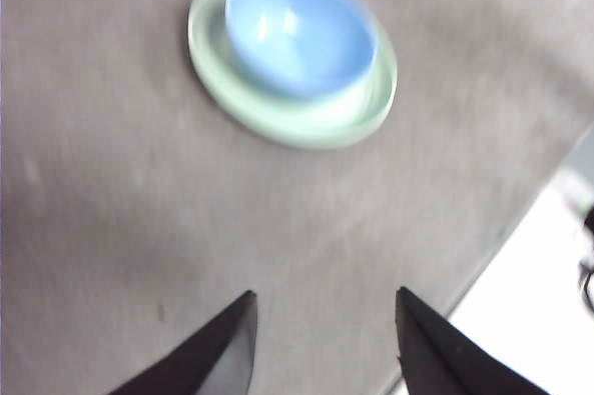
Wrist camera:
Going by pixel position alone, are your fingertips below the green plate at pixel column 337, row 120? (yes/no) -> Yes
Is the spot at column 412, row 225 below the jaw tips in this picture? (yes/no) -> No
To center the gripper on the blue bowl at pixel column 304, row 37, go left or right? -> Left
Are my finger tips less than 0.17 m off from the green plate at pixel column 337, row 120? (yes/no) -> No
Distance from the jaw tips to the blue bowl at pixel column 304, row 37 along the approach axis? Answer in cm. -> 37.5 cm
